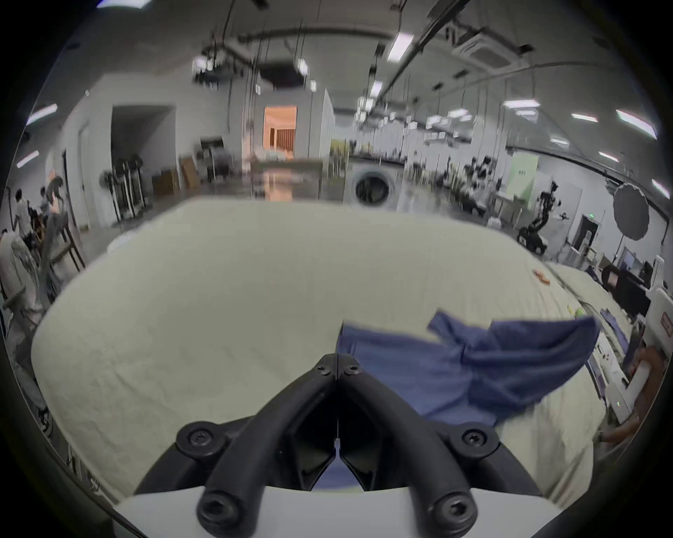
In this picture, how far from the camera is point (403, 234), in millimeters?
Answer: 707 mm
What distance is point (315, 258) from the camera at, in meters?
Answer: 0.504 m
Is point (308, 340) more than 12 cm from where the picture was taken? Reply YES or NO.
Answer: YES
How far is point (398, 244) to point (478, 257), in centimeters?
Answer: 33.6 cm
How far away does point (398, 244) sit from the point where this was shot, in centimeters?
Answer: 63.1 cm
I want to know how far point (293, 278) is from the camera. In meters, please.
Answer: 0.425 m
